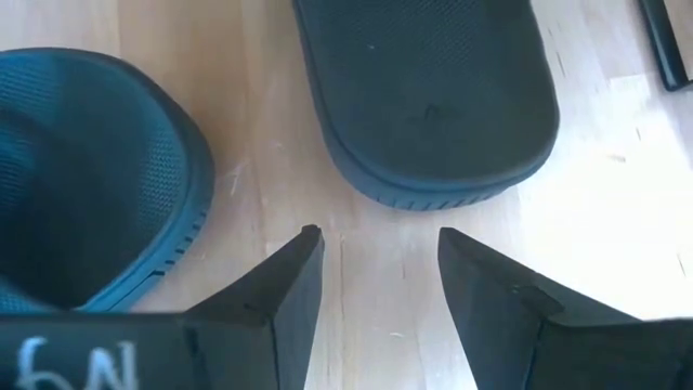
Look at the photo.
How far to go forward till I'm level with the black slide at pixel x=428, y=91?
2.1 centimeters
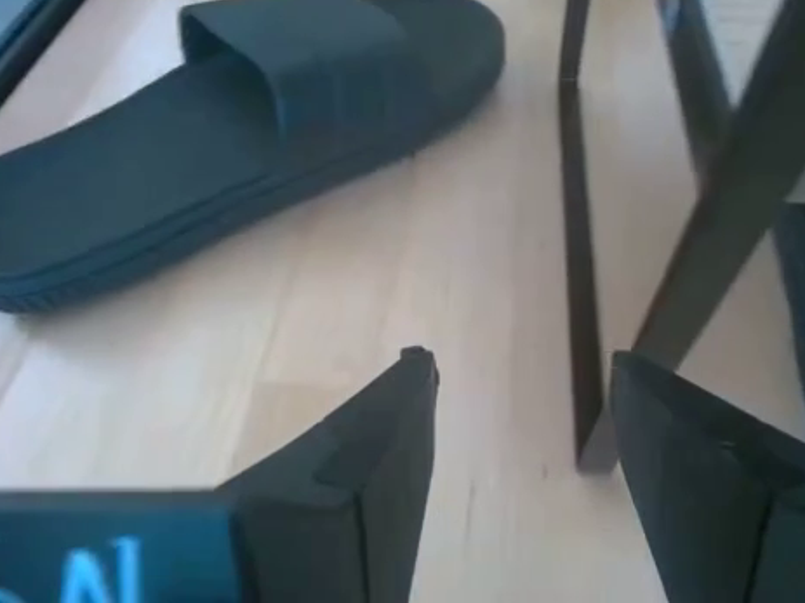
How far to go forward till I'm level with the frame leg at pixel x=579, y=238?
13.8 centimeters
